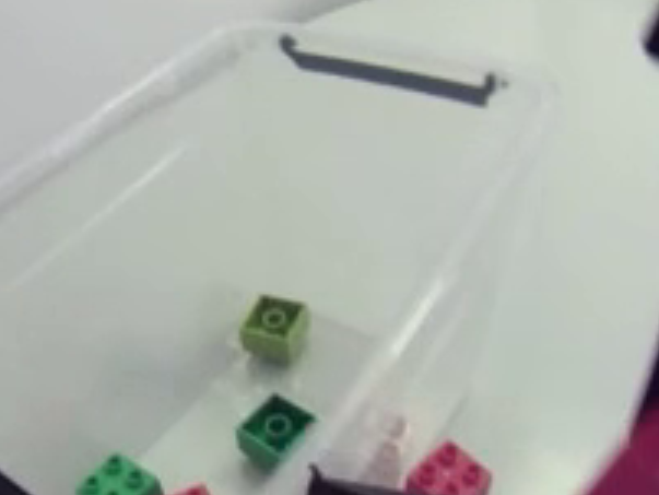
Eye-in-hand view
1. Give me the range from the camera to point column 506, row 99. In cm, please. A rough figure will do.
33 cm
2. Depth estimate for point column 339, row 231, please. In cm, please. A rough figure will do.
42 cm
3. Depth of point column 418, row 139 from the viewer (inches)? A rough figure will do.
14 in
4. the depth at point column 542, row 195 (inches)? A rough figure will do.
22 in
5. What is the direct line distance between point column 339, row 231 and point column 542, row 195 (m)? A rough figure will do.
0.22 m
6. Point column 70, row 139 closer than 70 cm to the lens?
Yes
